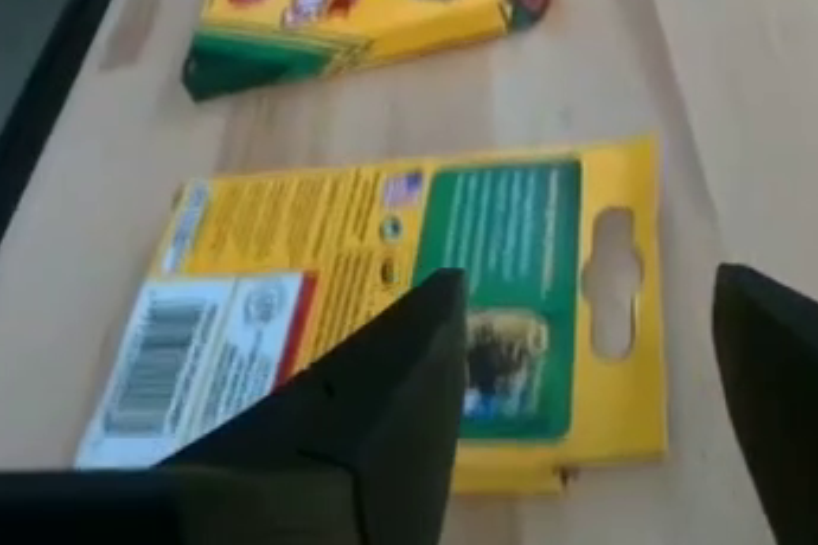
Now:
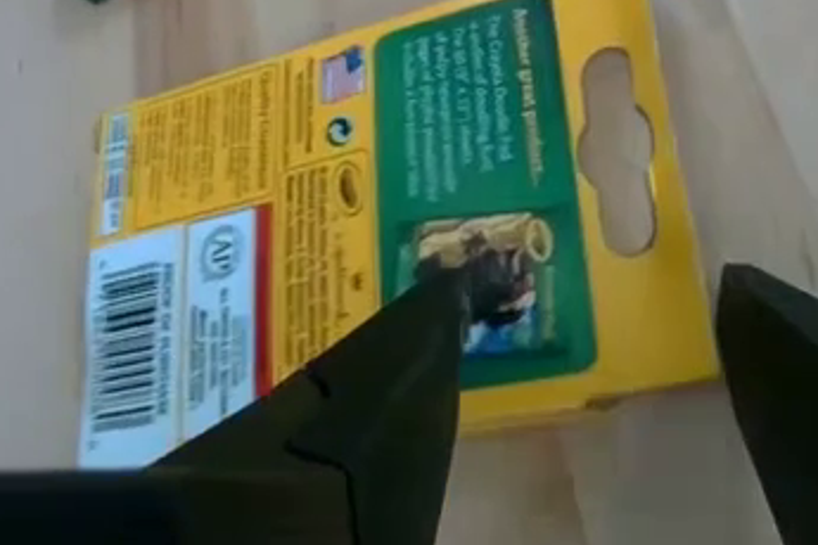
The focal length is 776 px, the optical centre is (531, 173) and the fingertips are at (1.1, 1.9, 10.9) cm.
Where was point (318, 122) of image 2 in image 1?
[374, 219]
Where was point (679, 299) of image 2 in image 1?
[643, 397]
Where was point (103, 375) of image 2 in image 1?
[124, 388]
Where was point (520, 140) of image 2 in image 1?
[537, 260]
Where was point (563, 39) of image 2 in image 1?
[585, 194]
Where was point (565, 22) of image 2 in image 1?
[589, 182]
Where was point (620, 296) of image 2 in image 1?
[596, 389]
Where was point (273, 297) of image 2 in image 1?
[302, 345]
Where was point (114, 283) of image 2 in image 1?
[159, 311]
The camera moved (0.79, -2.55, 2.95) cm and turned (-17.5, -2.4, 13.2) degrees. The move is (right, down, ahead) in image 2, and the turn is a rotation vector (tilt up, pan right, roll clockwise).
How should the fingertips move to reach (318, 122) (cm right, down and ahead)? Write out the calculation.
In image 1: (374, 219)
Lens distortion: small
Without the rotation = (374, 219) rotated by (17.5, 2.4, -13.2) degrees = (392, 13)
Disparity in y = 13 − 122 = -109 px
Pixels from centre = 13 − 173 = -160 px
Depth = (focal length × move down − pixels from centre × move ahead) / disparity = (776 × (-2.55) − (-160) × 2.95) / (-109) = (-1978.8 − (-472)) / (-109) = -1506.8 / (-109) = 13.8 cm
Right of the camera = (x − centre x) × depth / focal length = (318 − 531) × 13.8 / 776 = -3.8 cm
Down from the camera = (y − centre y) × depth / focal length = (122 − 173) × 13.8 / 776 = -0.9 cm
From the fingertips = (right, down, depth) − fingertips = (-3.8, -0.9, 13.8) − (1.1, 1.9, 10.9) = (-4.9, -2.8, 2.9) cm
Between the fingers? no
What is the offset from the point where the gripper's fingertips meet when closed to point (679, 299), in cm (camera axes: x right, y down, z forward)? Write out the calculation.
In image 1: (643, 397)
Lens distortion: small
Without the rotation = (643, 397) rotated by (17.5, 2.4, -13.2) degrees = (692, 123)
Disparity in y = 123 − 299 = -176 px
Pixels from centre = 123 − 173 = -50 px
Depth = (focal length × move down − pixels from centre × move ahead) / disparity = (776 × (-2.55) − (-50) × 2.95) / (-176) = (-1978.8 − (-147.5)) / (-176) = -1831.3 / (-176) = 10.4 cm
Right of the camera = (x − centre x) × depth / focal length = (679 − 531) × 10.4 / 776 = 2.0 cm
Down from the camera = (y − centre y) × depth / focal length = (299 − 173) × 10.4 / 776 = 1.7 cm
From the fingertips = (right, down, depth) − fingertips = (2.0, 1.7, 10.4) − (1.1, 1.9, 10.9) = (0.9, -0.2, -0.5) cm
Between the fingers? yes
